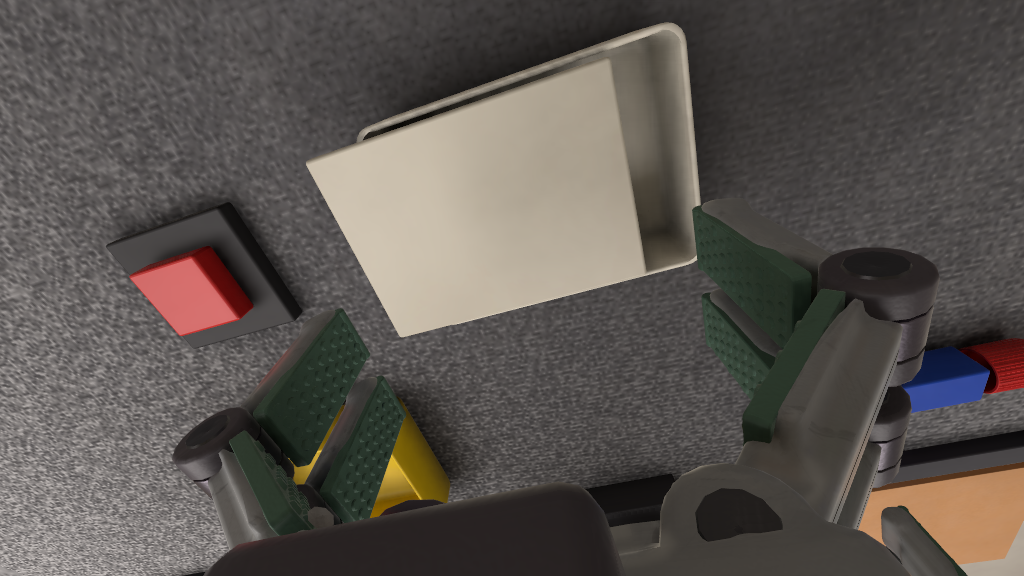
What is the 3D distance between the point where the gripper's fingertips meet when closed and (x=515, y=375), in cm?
20.6

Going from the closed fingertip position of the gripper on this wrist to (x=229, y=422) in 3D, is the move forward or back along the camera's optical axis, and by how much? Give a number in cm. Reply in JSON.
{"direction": "back", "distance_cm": 4.4}

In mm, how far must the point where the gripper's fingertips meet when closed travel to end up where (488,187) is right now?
91

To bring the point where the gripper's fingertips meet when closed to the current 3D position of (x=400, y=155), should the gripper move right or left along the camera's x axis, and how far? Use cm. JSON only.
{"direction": "left", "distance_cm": 5.9}

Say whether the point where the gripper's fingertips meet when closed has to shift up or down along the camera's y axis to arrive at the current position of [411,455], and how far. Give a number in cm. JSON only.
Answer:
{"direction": "down", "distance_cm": 12.7}

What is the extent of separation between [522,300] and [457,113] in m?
0.103

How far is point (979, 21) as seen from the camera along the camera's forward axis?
21.1cm

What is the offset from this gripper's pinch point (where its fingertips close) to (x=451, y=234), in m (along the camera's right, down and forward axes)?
(-0.037, -0.041, 0.076)

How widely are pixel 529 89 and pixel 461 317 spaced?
126mm

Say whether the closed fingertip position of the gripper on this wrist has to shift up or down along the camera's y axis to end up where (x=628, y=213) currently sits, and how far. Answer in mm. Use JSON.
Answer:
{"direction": "up", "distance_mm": 50}

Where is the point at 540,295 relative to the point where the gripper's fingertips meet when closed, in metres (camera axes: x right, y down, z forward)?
(0.011, -0.008, 0.093)

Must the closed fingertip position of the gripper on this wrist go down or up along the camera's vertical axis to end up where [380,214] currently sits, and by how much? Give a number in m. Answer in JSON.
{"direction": "up", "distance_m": 0.050}

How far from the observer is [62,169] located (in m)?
0.256

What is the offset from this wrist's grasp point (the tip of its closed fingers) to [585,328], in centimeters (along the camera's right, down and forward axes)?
(5.1, 1.9, 17.4)

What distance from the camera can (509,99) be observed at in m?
0.180

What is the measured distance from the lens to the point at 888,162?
0.247 m

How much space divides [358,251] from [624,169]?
144 mm

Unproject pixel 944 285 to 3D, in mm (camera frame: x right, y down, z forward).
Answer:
(309, -2, 287)

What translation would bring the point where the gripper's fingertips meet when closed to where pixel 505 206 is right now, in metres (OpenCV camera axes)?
(-0.009, -0.054, 0.068)

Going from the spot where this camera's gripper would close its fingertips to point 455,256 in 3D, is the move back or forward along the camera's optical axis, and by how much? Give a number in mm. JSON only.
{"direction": "forward", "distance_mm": 82}
